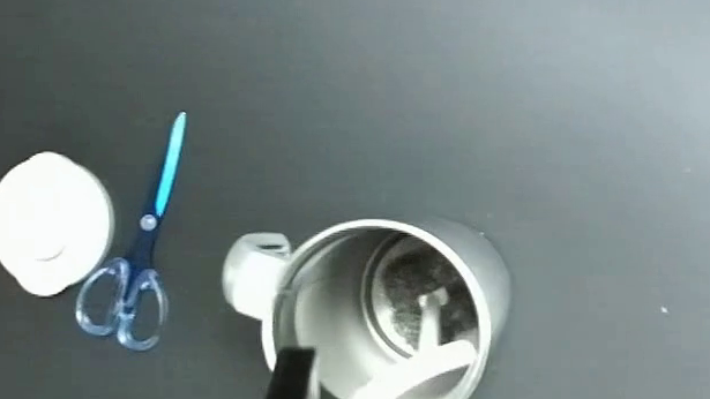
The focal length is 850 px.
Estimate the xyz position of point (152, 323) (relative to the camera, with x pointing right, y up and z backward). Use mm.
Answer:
(-136, -85, -574)

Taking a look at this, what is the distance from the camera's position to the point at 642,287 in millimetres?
518

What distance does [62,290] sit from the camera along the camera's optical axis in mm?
587

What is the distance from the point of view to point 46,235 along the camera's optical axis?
1.894ft

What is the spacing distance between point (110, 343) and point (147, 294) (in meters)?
0.04

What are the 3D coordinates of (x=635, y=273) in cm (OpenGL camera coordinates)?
(17.5, -4.6, -51.9)

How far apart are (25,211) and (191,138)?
122 mm

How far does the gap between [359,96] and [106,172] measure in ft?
0.59

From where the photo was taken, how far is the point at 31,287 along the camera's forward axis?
1.916 ft

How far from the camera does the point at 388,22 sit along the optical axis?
1.818ft

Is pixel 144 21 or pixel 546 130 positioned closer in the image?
pixel 546 130

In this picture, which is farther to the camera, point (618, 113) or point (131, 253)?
point (131, 253)

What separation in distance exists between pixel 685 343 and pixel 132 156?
1.246 feet

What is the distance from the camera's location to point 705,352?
0.51 m

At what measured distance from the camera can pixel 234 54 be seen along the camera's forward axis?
0.57 m

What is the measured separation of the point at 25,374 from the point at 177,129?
0.20 m

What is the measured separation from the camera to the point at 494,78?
54.0 cm

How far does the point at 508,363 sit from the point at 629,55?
8.09 inches

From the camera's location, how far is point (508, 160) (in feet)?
1.76

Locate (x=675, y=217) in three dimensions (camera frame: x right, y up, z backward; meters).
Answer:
(0.198, -0.011, -0.516)

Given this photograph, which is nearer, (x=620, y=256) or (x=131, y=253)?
(x=620, y=256)
